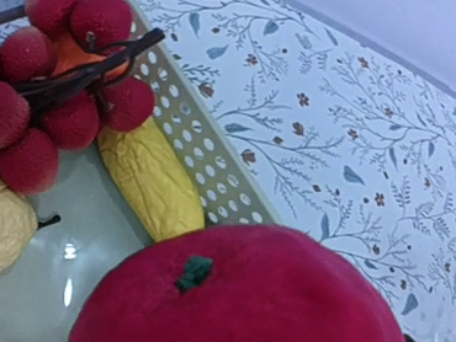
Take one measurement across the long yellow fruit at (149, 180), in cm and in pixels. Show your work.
Actual size ≈ 4.6 cm
Opposite edges: (123, 196), (179, 162)
Size in pixels = √((179 - 123)² + (196 - 162)²) = 66 px
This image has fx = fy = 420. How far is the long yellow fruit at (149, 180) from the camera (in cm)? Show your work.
Depth = focal length · actual size / size in pixels = 420 · 4.6 / 66 = 29.3 cm
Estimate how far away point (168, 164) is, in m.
0.29
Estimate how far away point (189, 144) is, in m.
0.30
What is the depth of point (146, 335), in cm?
6.0
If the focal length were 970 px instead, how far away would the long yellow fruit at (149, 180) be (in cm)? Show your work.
Depth = focal length · actual size / size in pixels = 970 · 4.6 / 66 = 67.6 cm
